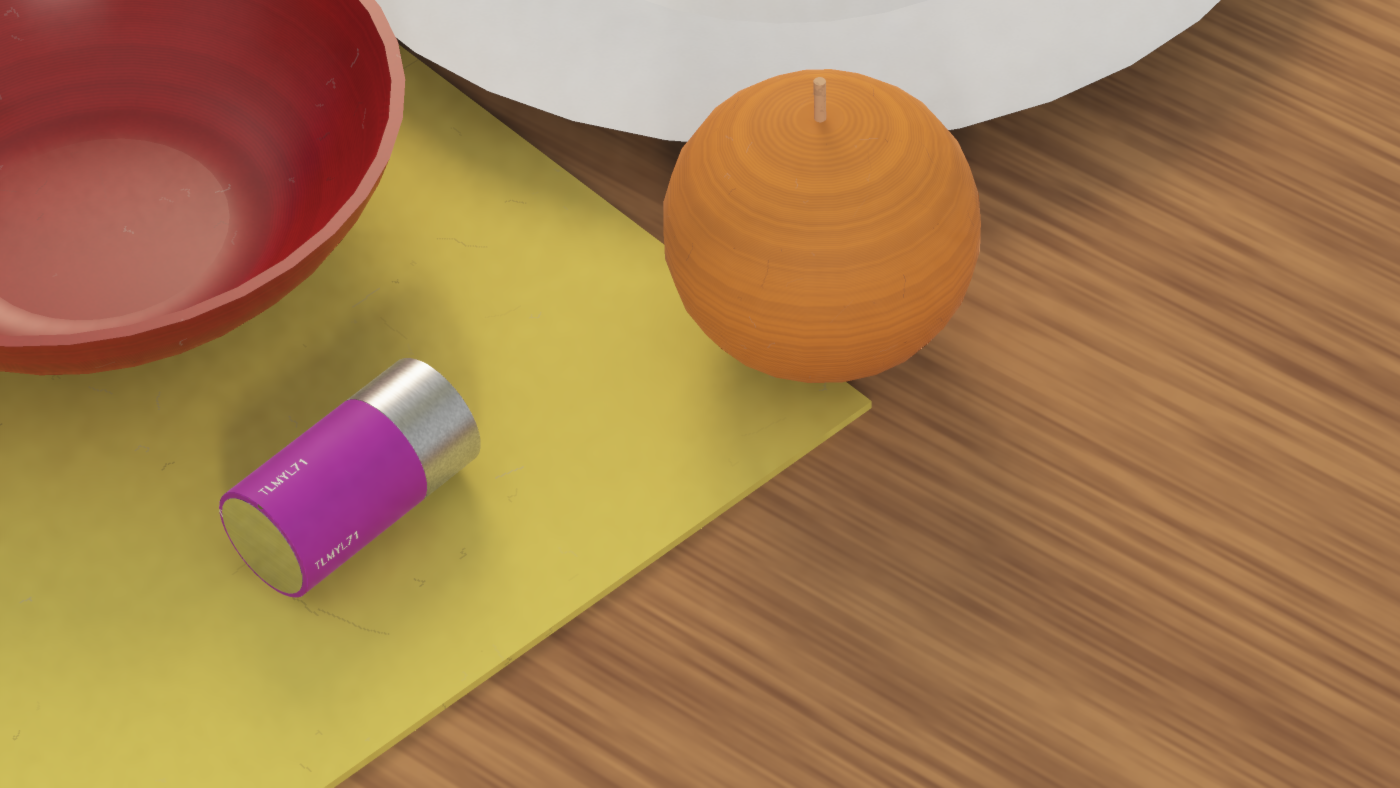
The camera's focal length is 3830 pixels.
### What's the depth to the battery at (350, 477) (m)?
0.771 m.

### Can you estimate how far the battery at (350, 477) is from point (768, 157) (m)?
0.107 m.

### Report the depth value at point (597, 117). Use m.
0.855 m.

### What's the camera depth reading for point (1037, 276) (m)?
0.839 m.

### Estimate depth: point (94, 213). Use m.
0.854 m.

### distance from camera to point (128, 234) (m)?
0.849 m.

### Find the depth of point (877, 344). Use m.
0.786 m.

